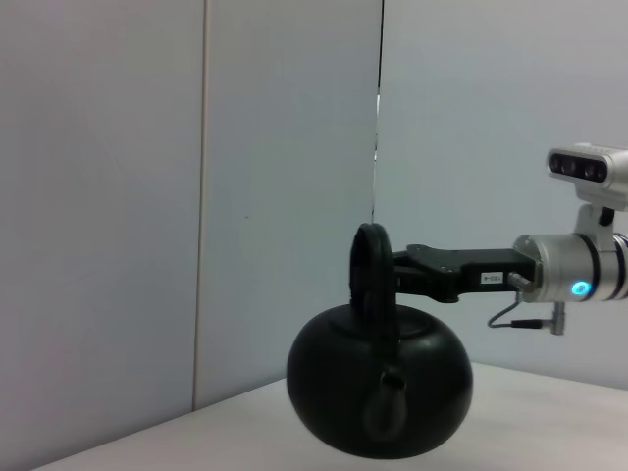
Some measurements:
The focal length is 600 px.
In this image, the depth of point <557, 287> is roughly 0.499 m.
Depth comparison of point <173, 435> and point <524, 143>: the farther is point <524, 143>.
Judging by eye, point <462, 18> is 0.885 m from the camera.
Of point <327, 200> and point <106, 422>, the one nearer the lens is point <106, 422>.
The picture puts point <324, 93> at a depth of 0.817 m.
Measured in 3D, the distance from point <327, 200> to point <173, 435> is 0.392 m.
